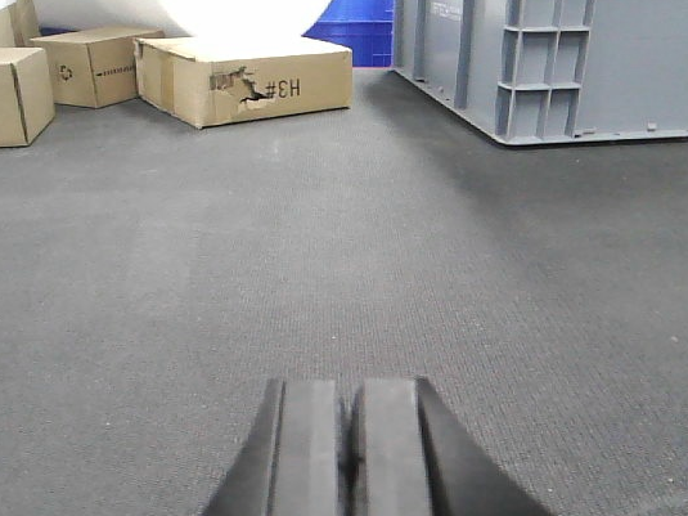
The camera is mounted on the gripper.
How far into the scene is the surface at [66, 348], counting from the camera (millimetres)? 380 millimetres
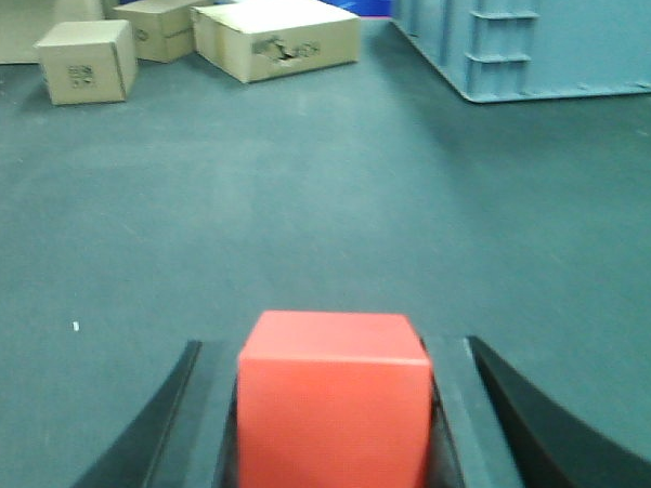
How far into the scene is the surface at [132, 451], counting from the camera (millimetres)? 77 millimetres
